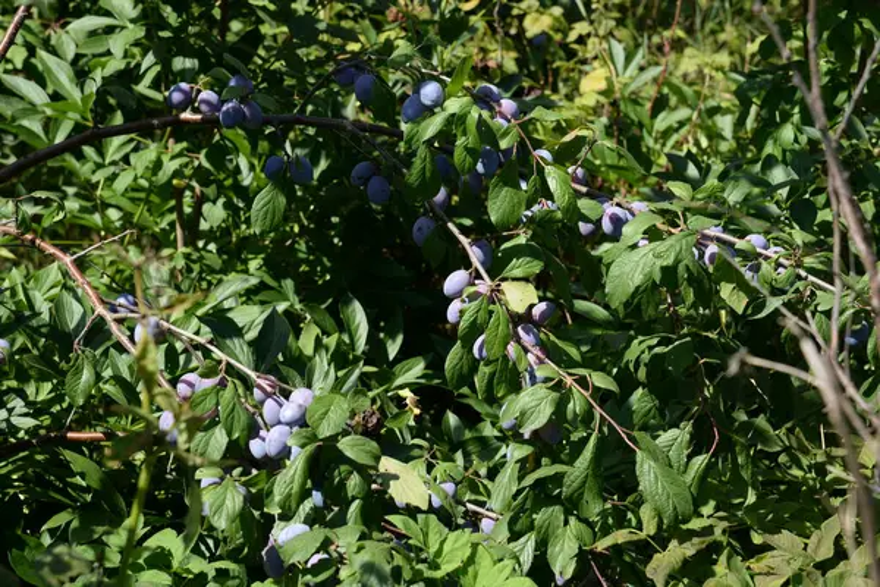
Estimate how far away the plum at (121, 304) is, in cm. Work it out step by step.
Endpoints: (109, 304), (136, 304)
Physical size ≈ 2.9 cm
Size in pixels = 136 − 109 = 27 px
Focal length ≈ 2120 px
Depth = focal length × physical size ÷ size in pixels = 2120 × 2.9 ÷ 27 = 227.7 cm
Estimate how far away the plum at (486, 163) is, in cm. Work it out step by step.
Endpoints: (493, 149), (483, 176)
Physical size ≈ 3.0 cm
Size in pixels = √((493 − 483)² + (176 − 149)²) = 29 px
Depth = focal length × physical size ÷ size in pixels = 2120 × 3.0 ÷ 29 = 219.3 cm
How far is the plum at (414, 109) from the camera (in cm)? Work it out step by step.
Endpoints: (402, 120), (425, 105)
Physical size ≈ 2.8 cm
Size in pixels = √((425 − 402)² + (120 − 105)²) = 27 px
Depth = focal length × physical size ÷ size in pixels = 2120 × 2.8 ÷ 27 = 219.9 cm
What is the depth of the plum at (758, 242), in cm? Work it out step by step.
Endpoints: (749, 234), (768, 249)
Physical size ≈ 2.4 cm
Size in pixels = √((768 − 749)² + (249 − 234)²) = 24 px
Depth = focal length × physical size ÷ size in pixels = 2120 × 2.4 ÷ 24 = 212.0 cm
